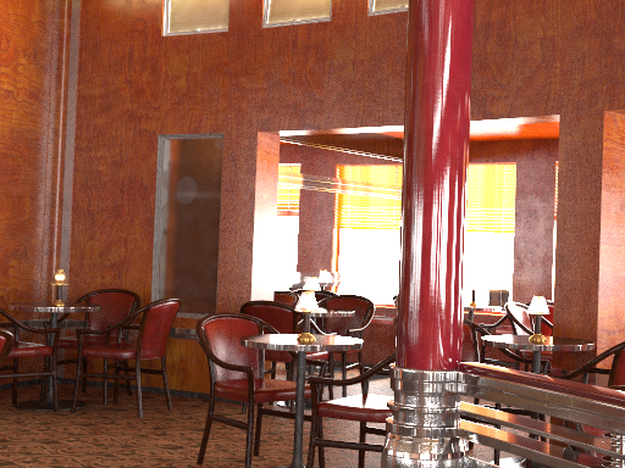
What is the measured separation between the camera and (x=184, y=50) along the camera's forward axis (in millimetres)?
8675

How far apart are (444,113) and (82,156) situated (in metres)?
6.35

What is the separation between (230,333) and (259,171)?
91.8 inches

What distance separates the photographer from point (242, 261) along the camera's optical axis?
8278 mm

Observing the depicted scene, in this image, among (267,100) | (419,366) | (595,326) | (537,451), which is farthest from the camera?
(267,100)

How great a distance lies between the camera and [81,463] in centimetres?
596

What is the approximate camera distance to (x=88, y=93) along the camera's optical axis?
30.0 feet

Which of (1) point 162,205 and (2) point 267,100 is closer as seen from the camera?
(2) point 267,100

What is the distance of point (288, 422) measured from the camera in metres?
7.45

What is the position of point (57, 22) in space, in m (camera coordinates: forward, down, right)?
(9.18, -1.75, -2.09)

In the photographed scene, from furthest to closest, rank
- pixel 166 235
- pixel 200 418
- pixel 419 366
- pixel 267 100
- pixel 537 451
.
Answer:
1. pixel 166 235
2. pixel 267 100
3. pixel 200 418
4. pixel 419 366
5. pixel 537 451

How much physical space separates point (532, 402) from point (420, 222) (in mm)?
663

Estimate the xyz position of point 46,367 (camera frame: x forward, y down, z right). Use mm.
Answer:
(8240, 983, -1942)

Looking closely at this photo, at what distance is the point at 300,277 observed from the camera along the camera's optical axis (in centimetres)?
893

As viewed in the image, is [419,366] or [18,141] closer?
[419,366]

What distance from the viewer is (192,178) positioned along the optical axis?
28.4 ft

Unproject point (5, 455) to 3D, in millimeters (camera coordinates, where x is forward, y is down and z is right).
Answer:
(6167, 1214, -1672)

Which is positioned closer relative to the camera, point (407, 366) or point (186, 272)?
point (407, 366)

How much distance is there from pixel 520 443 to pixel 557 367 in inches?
137

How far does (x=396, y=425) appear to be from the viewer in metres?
3.26

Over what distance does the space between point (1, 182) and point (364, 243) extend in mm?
3085

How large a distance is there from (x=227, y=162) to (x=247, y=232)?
0.57 meters

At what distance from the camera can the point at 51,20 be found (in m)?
9.12
